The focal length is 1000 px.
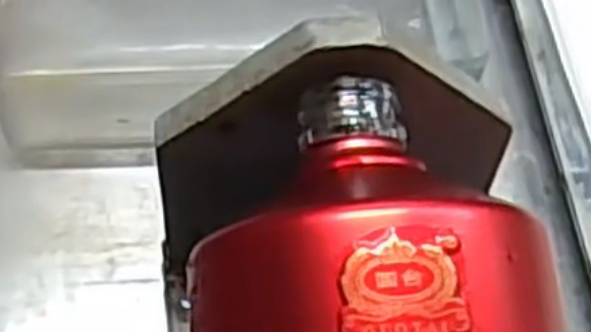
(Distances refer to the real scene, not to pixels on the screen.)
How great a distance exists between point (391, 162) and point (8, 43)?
0.540ft

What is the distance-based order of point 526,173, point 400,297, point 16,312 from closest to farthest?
point 400,297, point 16,312, point 526,173

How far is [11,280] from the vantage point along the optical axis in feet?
1.138

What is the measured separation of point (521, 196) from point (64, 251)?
166mm

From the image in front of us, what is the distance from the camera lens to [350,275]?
198mm

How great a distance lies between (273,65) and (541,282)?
0.081 metres

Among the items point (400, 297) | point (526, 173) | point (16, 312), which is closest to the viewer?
point (400, 297)

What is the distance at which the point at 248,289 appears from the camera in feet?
0.724

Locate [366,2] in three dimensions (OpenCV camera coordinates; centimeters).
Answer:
(2.5, -5.8, 35.9)

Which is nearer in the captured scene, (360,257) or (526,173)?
(360,257)

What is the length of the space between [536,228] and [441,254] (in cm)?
3.9

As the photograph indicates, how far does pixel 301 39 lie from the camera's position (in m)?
0.245

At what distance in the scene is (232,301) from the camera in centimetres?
22.1

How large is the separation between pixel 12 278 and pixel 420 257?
0.194m

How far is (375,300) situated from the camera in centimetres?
19.7

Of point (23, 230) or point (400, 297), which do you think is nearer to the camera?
point (400, 297)

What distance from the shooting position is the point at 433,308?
19.7 cm

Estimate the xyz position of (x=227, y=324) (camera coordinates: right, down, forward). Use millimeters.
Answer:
(-15, 34, 220)

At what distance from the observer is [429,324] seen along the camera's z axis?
19.6cm

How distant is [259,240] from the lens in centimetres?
22.4

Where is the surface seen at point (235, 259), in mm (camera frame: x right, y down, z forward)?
(-13, 21, 225)
